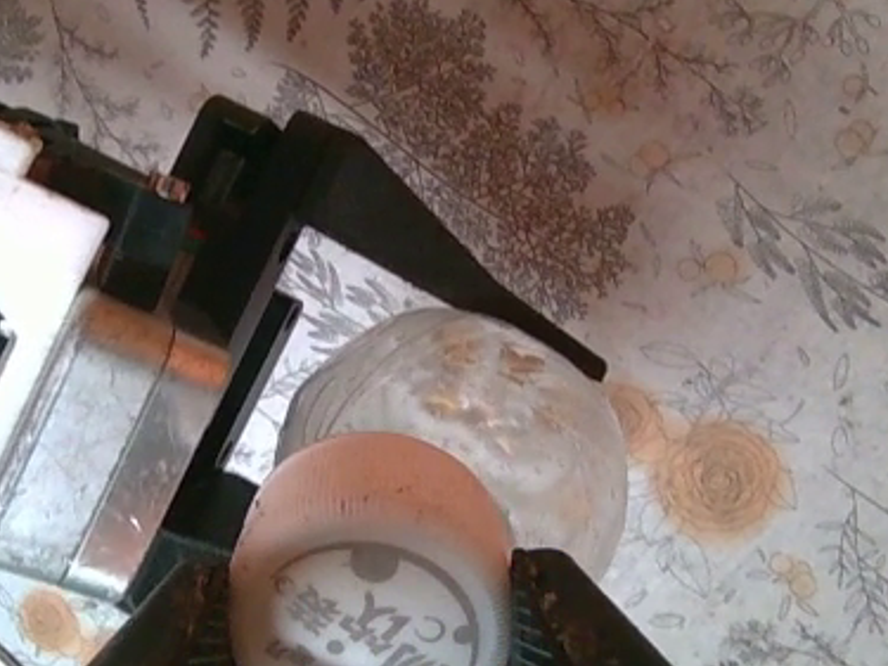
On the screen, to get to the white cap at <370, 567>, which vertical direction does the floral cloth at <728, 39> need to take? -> down
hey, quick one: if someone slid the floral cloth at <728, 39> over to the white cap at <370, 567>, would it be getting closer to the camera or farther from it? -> closer
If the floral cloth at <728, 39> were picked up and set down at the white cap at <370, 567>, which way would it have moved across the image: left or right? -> left
